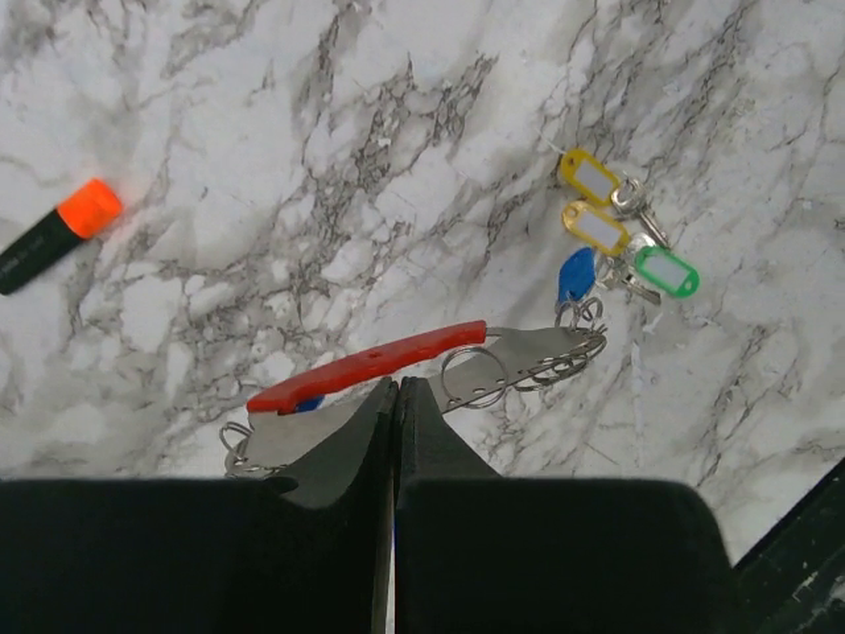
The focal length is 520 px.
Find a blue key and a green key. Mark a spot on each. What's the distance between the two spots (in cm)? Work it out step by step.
Blue key: pixel (576, 278), depth ≈ 35.5 cm
Green key: pixel (664, 270), depth ≈ 35.1 cm
Offset across the image ≈ 6.0 cm
Depth offset = 35.5 − 35.1 = 0.4 cm
Distance = √(offset across the image² + depth offset²) = √(6.0² + 0.4²) = 6.0 cm
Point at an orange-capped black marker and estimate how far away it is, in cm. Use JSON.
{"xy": [93, 208], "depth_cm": 33.8}
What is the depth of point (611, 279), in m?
0.36
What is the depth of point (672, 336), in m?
0.36
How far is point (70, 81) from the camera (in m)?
0.34
